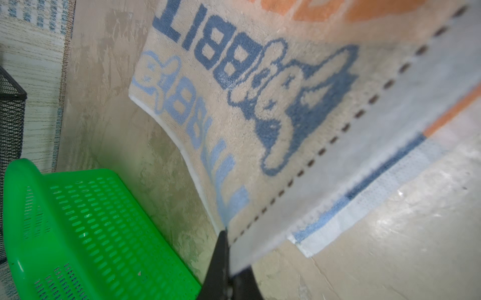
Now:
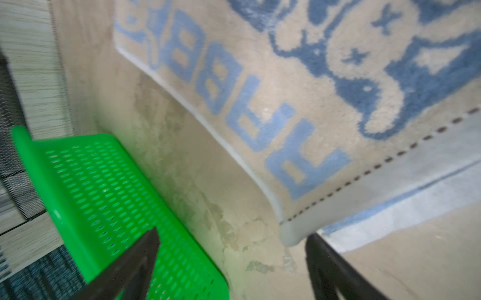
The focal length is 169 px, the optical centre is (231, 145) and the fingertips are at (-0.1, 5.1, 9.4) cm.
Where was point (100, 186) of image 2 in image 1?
[104, 224]
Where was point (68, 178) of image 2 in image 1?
[73, 215]
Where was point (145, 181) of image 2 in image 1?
[148, 218]
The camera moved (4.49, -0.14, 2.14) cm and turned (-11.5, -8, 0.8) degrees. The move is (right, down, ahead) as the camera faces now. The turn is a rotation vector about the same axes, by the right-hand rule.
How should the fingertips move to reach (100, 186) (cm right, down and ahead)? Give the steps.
In image 1: (104, 224)
Lens distortion: small
Without the rotation = (104, 224) rotated by (11.5, 8, -0.8) degrees = (145, 182)
Shift in x = 145 - 100 = 45 px
Pixels from centre = 145 - 231 = -86 px
Depth = (focal length * move right - pixels from centre * move ahead) / shift = (169 * 4.49 - (-86) * 2.14) / 45 = (758.81 - (-184.04)) / 45 = 942.85 / 45 = 21.0 cm
Right of the camera ≈ -16.3 cm
Down from the camera ≈ 4.9 cm
Offset = (right, down, depth) - fingertips = (-16.3, 4.9, 21.0) - (-0.1, 5.1, 9.4) = (-16.2, -0.2, 11.6) cm
Between the fingers? no
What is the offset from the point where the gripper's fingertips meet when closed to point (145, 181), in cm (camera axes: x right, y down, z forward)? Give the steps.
In image 1: (148, 218)
Lens distortion: small
Without the rotation = (148, 218) rotated by (11.5, 8, -0.8) degrees = (180, 179)
Shift in x = 180 - 145 = 35 px
Pixels from centre = 180 - 231 = -51 px
Depth = (focal length * move right - pixels from centre * move ahead) / shift = (169 * 4.49 - (-51) * 2.14) / 35 = (758.81 - (-109.14)) / 35 = 867.95 / 35 = 24.8 cm
Right of the camera ≈ -12.7 cm
Down from the camera ≈ 5.0 cm
Offset = (right, down, depth) - fingertips = (-12.7, 5.0, 24.8) - (-0.1, 5.1, 9.4) = (-12.6, -0.1, 15.4) cm
Between the fingers? no
